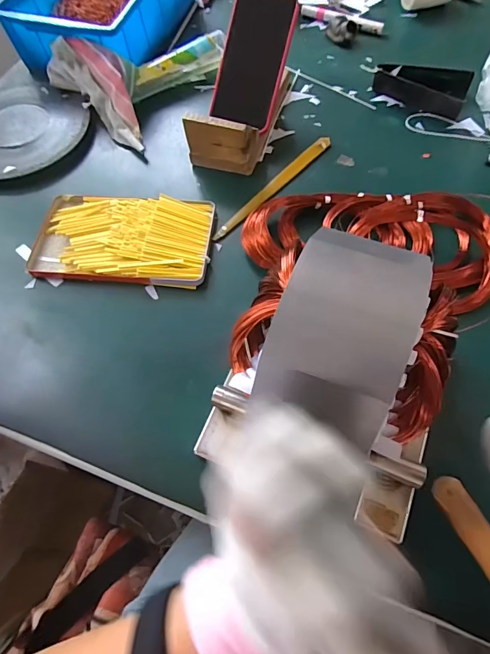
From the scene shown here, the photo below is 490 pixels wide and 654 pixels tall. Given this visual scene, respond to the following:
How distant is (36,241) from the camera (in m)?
0.478

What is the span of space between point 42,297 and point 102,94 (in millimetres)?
308

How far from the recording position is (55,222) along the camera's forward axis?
0.487 metres

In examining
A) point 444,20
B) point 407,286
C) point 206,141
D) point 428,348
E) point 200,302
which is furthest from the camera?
point 444,20

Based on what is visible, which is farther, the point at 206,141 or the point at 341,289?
the point at 206,141

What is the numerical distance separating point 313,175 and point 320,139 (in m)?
0.063

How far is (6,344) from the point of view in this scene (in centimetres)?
42.7

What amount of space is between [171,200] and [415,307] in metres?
0.361

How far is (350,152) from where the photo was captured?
517 millimetres

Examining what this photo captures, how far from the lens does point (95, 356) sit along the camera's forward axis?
413 millimetres

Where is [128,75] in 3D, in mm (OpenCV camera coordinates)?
(-158, -341, 550)

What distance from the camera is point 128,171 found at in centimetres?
54.1

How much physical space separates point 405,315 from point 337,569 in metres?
0.125

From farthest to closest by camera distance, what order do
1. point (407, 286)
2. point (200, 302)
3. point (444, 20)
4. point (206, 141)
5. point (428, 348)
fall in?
point (444, 20) > point (206, 141) > point (200, 302) > point (428, 348) > point (407, 286)

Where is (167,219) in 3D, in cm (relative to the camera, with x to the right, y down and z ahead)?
(-9.0, -12.6, 47.1)

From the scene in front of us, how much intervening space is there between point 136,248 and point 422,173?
0.358 meters

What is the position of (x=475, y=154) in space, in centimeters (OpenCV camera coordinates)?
(29.1, -21.7, 50.0)

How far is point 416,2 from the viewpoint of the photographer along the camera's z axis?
627 mm

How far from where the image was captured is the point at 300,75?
1.947ft

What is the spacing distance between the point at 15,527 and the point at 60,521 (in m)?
0.090

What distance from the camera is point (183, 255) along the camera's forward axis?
1.468 feet

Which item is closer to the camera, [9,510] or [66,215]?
[66,215]
